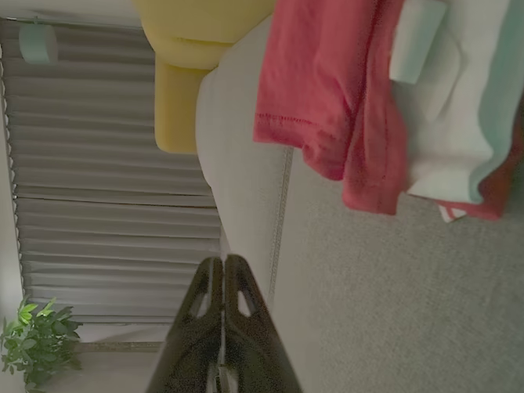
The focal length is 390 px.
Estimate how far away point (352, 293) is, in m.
0.23
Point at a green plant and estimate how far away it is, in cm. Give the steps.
Pixel: (40, 338)
Edge pixels: (2, 349), (74, 347)
Apparent size = sqrt((74 - 2)**2 + (349 - 347)**2) = 72 px
True size ~ 59.7 cm
Distance = focal length * true size / apparent size = 390 * 59.7 / 72 = 323.4 cm
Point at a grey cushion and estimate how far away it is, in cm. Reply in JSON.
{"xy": [503, 344], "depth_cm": 13.2}
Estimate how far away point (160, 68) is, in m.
2.61
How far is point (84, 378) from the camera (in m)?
3.44
